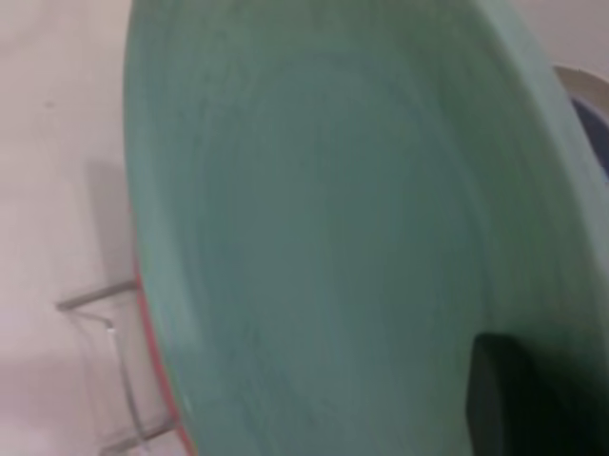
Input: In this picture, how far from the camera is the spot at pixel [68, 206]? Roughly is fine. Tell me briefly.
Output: Close to 34 centimetres.
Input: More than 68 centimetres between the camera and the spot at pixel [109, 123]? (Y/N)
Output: N.
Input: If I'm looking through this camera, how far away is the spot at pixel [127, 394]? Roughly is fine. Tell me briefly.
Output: Looks like 34 centimetres.
